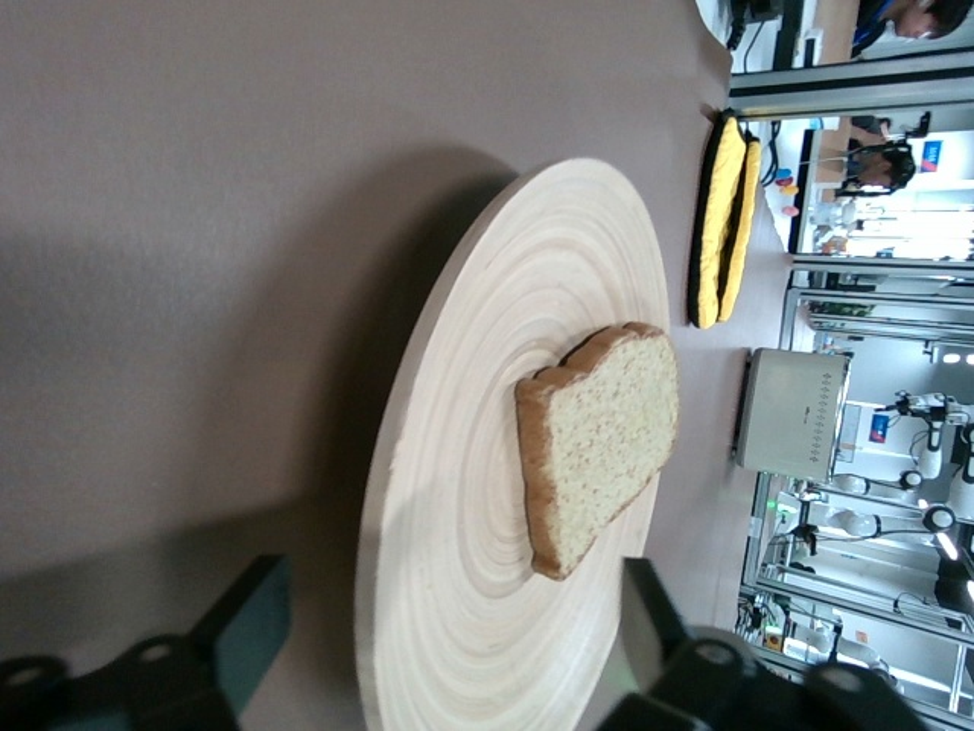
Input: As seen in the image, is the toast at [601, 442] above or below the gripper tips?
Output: The toast at [601, 442] appears above the gripper tips in the image.
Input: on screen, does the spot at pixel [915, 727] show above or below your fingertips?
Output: The spot at pixel [915, 727] appears below the fingertips in the frame.
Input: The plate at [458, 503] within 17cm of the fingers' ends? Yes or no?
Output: yes
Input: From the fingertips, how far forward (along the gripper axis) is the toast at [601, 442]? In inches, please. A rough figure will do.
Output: Around 7in to go.
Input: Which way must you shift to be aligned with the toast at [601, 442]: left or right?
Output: Easy: right.
